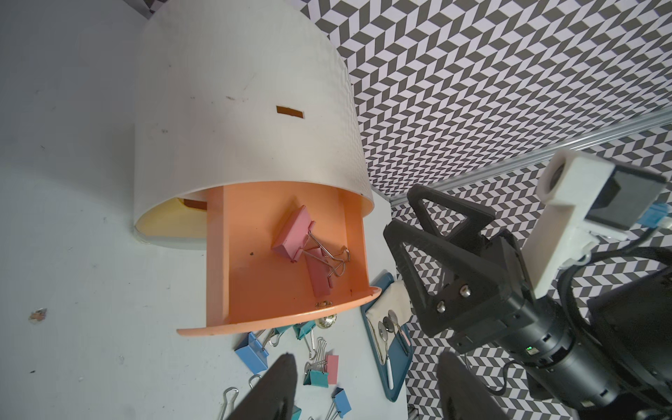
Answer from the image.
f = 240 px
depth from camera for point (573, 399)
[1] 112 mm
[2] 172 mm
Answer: 2
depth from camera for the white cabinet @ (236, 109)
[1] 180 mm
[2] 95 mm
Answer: 1
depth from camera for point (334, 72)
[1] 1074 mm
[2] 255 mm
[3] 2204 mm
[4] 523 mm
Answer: 2
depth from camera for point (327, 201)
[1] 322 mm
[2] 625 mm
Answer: 1
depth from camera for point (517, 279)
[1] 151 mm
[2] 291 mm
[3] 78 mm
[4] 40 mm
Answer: 1
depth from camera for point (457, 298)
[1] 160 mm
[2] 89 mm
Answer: 1
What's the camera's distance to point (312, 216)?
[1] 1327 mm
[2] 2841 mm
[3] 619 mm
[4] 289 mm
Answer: 4
